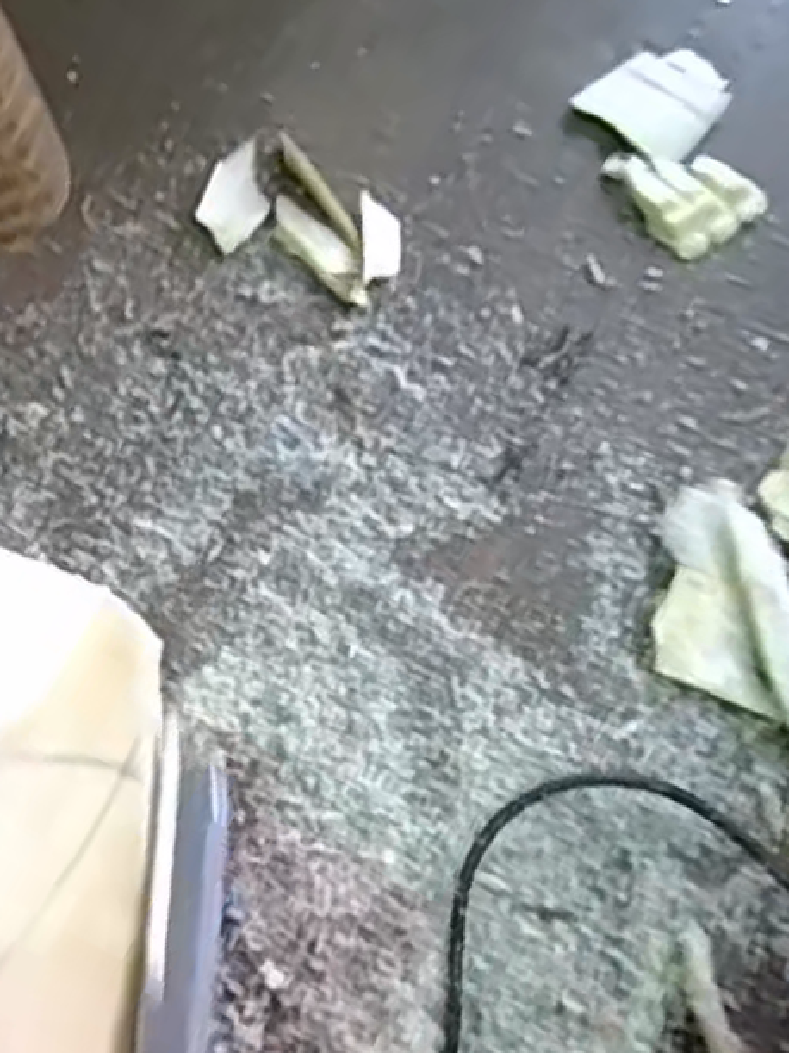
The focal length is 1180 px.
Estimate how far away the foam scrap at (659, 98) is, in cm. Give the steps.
Edges: (588, 84), (691, 152)
Actual span ≈ 6.5 cm
Apparent span = √((691 - 588)² + (152 - 84)²) = 123 px
Distance = focal length · actual span / apparent span = 1180 · 6.5 / 123 = 62.4 cm
